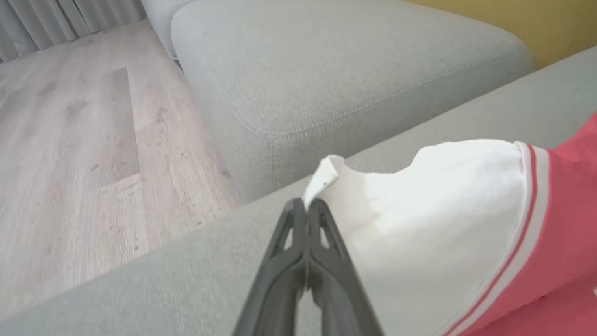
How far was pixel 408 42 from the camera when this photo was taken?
1.832 ft

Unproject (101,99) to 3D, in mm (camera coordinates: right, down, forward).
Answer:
(-986, -345, 1606)

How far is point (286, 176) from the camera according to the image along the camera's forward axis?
1.510ft

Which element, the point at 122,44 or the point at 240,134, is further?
the point at 122,44

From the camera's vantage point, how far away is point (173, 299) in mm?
227

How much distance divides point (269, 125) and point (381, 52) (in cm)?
23.6

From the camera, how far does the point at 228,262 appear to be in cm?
24.4

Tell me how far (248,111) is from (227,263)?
311 millimetres

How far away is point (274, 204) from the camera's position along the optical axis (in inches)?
11.88

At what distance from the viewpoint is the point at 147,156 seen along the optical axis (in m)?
1.105

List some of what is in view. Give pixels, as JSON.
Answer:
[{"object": "sleeve", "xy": [434, 233]}]

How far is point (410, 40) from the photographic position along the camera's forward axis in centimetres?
56.5

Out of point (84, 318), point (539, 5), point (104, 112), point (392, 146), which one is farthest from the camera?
point (104, 112)

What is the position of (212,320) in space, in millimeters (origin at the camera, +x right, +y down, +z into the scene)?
(-56, 100, 203)

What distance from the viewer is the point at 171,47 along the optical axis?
149.9cm

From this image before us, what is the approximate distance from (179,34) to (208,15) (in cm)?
16.1

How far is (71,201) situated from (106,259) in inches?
12.93
